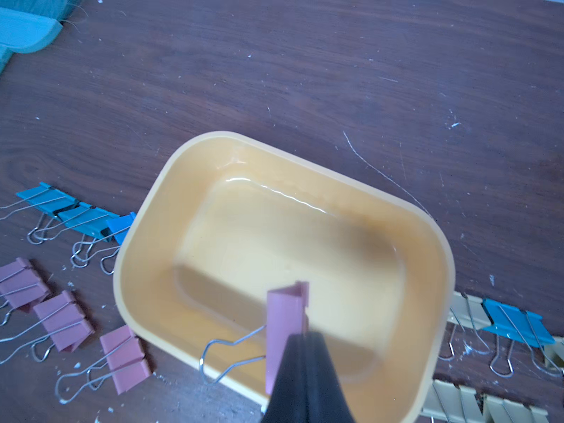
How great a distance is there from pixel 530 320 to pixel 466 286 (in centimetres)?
5.5

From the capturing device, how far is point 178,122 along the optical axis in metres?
0.305

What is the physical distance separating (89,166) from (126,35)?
0.624 feet

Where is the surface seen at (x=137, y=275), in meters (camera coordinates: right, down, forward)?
(-0.124, 0.052, 0.211)

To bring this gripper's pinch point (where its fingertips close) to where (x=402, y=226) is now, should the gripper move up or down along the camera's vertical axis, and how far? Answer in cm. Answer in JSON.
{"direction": "up", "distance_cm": 3.9}

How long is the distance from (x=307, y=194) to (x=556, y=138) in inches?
11.64

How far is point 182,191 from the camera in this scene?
0.781 feet

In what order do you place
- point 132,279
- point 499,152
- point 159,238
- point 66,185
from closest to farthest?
point 132,279 → point 159,238 → point 499,152 → point 66,185

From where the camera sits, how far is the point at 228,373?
0.175 metres

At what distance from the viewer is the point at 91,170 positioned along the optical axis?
29.8 centimetres

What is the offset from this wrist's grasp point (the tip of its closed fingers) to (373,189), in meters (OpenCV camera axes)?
(0.070, -0.068, 0.096)

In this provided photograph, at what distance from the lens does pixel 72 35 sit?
1.176ft

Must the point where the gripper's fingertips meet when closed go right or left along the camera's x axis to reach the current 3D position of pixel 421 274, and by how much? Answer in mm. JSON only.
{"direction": "right", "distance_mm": 118}

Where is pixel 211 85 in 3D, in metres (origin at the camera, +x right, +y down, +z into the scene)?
(-0.090, -0.153, 0.315)

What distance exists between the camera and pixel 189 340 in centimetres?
19.7

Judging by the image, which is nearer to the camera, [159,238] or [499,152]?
[159,238]

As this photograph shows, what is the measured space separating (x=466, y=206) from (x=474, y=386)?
6.37 inches

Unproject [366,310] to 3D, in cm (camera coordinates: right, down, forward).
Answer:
(8.4, 9.1, 22.9)

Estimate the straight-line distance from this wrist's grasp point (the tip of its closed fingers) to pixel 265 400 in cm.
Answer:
9.9

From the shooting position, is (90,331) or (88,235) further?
(88,235)

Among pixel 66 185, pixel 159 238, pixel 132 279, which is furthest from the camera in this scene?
pixel 66 185

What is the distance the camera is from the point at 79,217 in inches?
10.63

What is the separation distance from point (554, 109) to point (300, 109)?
0.993 ft

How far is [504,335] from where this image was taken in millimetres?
209

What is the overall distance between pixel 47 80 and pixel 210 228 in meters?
0.315

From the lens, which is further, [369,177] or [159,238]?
[369,177]

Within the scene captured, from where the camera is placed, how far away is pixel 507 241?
0.772 feet
